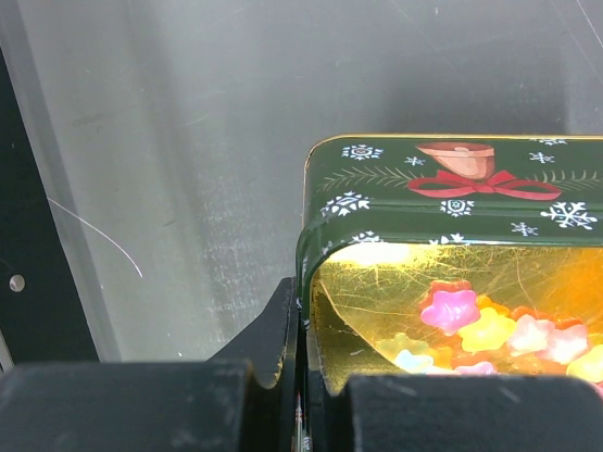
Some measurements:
Q: What's nearer the camera in this picture, the tin at (x=469, y=193) or the spot at pixel (x=364, y=17)? Use a full sentence.
A: Of the tin at (x=469, y=193) and the spot at pixel (x=364, y=17), the shallower in depth is the tin at (x=469, y=193).
Q: Give the 3D distance separating the spot at pixel (x=589, y=67) and the tin at (x=469, y=193). [centimetres] Use a full sentence.
A: distance from the spot at pixel (x=589, y=67) to the tin at (x=469, y=193) is roughly 16.1 centimetres
Q: If you measured straight from the spot at pixel (x=172, y=189) to the spot at pixel (x=101, y=204) with a ruler, what would you get? [centimetres] Use a full sentence.
A: The vector from the spot at pixel (x=172, y=189) to the spot at pixel (x=101, y=204) has a length of 4.5 centimetres.
